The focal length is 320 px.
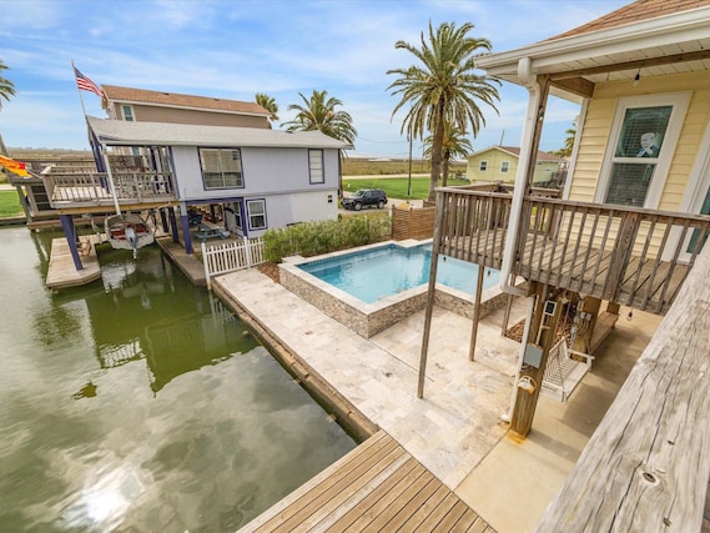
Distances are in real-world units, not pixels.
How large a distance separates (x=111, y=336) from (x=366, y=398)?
748 cm

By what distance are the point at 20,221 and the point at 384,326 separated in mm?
24332

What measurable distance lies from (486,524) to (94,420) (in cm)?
685

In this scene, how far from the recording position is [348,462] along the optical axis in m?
4.61

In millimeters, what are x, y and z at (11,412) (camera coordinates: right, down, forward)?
(-6500, 2776, 6474)

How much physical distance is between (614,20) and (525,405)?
16.7 ft

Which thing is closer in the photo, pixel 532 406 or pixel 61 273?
pixel 532 406

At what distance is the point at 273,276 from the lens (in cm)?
1158

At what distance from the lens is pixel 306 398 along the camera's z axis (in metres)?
6.58

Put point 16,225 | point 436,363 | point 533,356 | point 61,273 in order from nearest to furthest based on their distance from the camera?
point 533,356
point 436,363
point 61,273
point 16,225

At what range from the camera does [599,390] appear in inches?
231

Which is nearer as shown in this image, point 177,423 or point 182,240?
point 177,423

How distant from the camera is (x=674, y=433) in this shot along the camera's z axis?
29.8 inches

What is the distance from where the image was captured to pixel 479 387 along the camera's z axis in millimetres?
6031

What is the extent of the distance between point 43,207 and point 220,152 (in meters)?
10.7

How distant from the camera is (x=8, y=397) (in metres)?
6.85

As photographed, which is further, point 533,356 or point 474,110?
point 474,110

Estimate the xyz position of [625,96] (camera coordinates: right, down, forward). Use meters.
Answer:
(3.86, -2.42, 4.43)

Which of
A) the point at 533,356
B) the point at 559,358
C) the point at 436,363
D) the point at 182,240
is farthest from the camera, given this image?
the point at 182,240

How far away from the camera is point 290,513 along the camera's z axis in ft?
12.8

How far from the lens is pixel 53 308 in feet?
33.8

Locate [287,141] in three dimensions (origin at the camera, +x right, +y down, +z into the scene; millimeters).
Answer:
(-3189, -6010, 15746)

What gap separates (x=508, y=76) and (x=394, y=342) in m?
5.59
